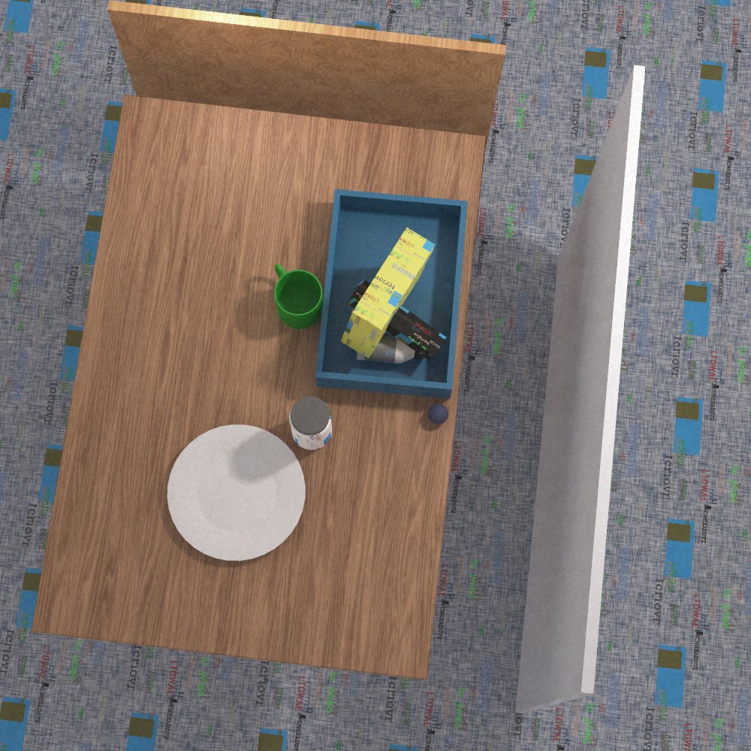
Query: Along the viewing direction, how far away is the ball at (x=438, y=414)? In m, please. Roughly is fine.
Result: 2.9 meters.
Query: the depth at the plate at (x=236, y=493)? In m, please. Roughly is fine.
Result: 2.9 meters.
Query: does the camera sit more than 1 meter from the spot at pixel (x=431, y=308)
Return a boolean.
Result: True
